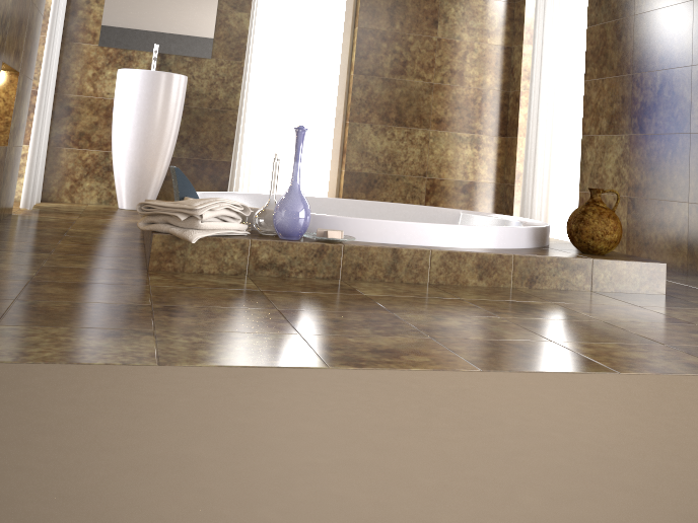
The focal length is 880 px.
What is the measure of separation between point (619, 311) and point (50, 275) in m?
1.82

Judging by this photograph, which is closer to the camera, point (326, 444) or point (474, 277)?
point (326, 444)

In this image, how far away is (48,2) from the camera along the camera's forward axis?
5700 millimetres

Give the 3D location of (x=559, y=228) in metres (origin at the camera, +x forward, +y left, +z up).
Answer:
(6.61, -1.56, 0.23)

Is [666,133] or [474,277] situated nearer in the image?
[474,277]

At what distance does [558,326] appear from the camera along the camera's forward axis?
8.63 feet

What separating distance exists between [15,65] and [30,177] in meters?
1.04

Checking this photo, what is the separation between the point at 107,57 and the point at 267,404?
16.2 feet

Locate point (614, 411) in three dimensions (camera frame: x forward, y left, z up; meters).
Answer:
(1.75, -0.50, -0.27)

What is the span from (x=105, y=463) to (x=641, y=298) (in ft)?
8.45

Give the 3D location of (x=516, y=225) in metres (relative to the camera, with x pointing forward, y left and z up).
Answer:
(4.44, -0.83, 0.17)

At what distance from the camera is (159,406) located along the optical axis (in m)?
1.56

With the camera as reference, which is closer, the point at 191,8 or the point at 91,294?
the point at 91,294

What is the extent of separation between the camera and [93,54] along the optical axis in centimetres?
600

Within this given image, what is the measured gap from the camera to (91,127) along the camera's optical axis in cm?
607

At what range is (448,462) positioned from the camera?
139cm

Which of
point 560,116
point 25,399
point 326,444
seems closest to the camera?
point 326,444

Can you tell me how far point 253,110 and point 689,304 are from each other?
12.1 ft

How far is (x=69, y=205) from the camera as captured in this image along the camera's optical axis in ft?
19.3

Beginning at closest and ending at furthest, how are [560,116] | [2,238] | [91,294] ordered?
[91,294]
[2,238]
[560,116]

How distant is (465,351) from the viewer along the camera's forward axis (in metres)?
2.18

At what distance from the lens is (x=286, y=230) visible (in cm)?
324

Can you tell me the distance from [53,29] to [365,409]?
4.03 m
